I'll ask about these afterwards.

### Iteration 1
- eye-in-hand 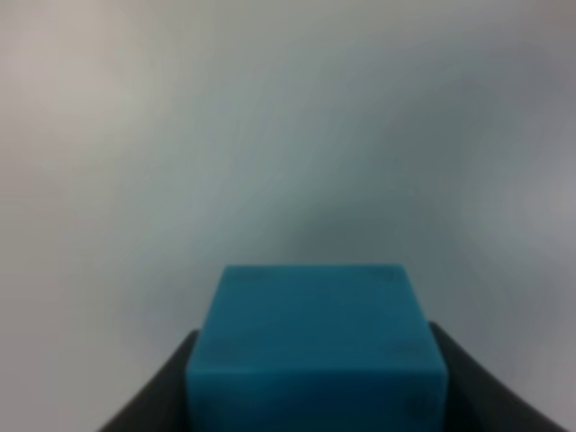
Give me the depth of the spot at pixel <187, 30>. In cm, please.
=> 18.0 centimeters
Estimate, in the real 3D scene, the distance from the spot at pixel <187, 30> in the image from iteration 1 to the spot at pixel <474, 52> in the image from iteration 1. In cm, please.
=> 10.0 centimeters
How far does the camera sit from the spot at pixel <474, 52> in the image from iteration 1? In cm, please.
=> 19.6 centimeters

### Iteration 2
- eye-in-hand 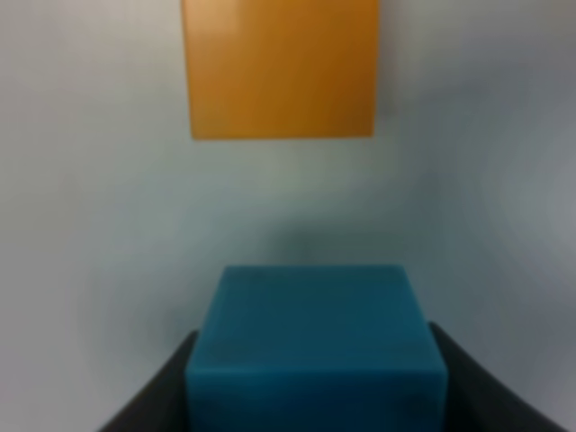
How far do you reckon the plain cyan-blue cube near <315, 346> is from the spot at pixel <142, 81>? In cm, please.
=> 8.8 centimeters
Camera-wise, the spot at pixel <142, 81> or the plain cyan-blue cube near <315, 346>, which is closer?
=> The plain cyan-blue cube near <315, 346>
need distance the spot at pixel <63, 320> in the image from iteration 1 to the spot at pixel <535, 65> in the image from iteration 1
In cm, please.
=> 19.3 centimeters
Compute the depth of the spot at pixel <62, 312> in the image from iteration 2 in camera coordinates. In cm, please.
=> 17.1 centimeters
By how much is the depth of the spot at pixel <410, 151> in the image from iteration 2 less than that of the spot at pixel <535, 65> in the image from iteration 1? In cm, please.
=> 4.0 centimeters
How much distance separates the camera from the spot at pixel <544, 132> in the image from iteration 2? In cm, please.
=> 16.1 centimeters
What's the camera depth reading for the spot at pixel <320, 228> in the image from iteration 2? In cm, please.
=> 16.7 centimeters
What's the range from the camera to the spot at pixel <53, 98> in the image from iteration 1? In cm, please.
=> 17.9 centimeters
